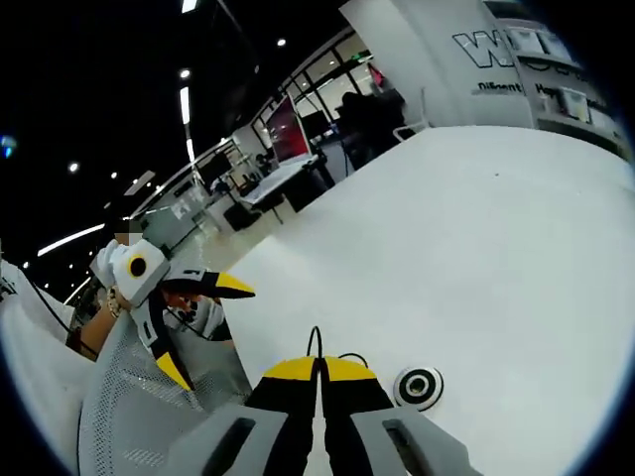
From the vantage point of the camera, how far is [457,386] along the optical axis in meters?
0.127

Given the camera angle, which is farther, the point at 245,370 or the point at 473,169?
the point at 473,169

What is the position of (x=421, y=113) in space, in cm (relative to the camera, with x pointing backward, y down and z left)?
(-148.2, -129.8, -93.7)

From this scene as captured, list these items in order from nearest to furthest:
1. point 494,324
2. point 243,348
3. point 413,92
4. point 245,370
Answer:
point 494,324 → point 245,370 → point 243,348 → point 413,92

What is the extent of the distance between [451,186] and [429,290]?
265mm

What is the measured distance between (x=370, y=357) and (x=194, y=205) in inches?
183.30

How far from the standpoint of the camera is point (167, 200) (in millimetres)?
3582

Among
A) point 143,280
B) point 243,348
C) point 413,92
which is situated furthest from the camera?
point 413,92

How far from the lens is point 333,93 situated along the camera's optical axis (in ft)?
8.647

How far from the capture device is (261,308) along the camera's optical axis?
0.340 meters

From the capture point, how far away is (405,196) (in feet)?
1.337

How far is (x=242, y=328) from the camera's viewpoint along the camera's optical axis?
32.1 cm

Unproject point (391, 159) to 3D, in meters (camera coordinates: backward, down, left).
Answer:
(-0.641, -0.320, -0.242)

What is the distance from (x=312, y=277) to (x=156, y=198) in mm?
4886

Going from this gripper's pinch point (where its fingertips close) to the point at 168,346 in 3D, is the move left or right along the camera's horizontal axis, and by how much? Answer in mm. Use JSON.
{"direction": "left", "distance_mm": 168}

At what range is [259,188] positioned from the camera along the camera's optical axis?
0.721 meters

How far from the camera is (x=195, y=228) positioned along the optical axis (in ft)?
12.820

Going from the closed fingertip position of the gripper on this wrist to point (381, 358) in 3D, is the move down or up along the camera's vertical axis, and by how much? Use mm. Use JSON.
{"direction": "down", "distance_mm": 46}

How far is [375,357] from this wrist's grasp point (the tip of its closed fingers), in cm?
9.7

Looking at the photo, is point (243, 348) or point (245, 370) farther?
point (243, 348)

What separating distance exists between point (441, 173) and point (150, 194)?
5.144 metres

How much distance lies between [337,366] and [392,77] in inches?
92.58

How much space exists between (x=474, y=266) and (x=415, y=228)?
0.418 ft

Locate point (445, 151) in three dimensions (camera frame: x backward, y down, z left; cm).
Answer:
(-50.9, -31.2, -38.6)

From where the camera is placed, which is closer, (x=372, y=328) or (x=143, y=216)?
(x=372, y=328)

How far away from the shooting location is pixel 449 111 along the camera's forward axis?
1.203 metres

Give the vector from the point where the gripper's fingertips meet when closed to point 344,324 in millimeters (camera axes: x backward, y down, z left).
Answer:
(-118, 26, -25)
